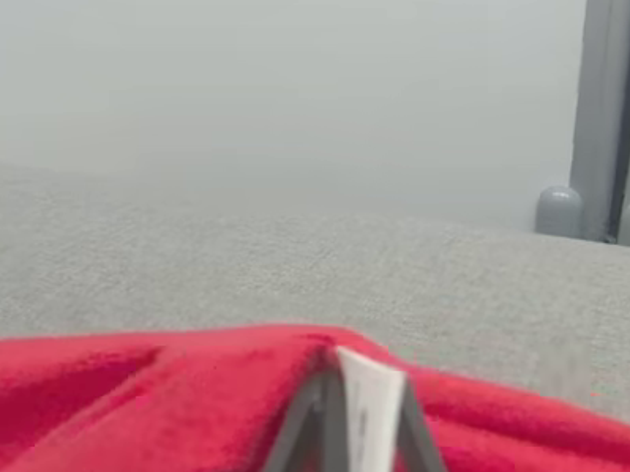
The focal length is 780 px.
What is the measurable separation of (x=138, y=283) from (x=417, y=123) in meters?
0.427

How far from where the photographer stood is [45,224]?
0.407 metres

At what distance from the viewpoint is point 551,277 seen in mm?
327

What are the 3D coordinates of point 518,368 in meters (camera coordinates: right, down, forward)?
(0.069, 0.046, 0.262)

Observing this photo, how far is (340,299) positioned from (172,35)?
1.787 ft

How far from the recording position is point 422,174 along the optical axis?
0.733 metres

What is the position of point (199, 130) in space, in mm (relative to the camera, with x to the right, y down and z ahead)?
(-121, -108, 830)

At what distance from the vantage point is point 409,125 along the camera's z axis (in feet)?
2.346

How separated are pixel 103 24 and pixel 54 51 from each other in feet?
0.276

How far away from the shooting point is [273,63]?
0.750 m

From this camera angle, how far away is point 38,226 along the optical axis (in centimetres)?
40.3

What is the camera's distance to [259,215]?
0.403 metres

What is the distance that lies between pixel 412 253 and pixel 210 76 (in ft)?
1.612

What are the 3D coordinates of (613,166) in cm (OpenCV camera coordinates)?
(25.0, -5.8, 65.8)

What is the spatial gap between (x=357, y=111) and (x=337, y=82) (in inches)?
1.24

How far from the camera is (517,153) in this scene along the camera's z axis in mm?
682

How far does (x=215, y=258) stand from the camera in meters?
0.356
